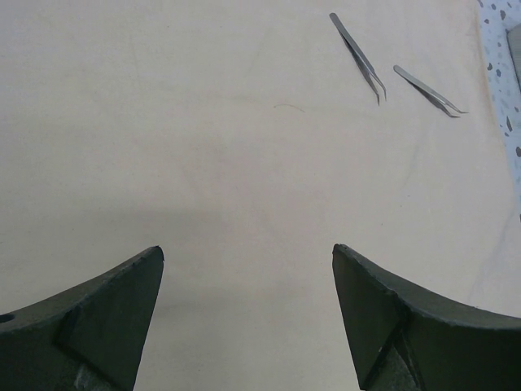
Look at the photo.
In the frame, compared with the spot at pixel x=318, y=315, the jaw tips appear higher.
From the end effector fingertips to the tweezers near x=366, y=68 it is 301 millimeters.
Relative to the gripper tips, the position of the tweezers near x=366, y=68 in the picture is higher.
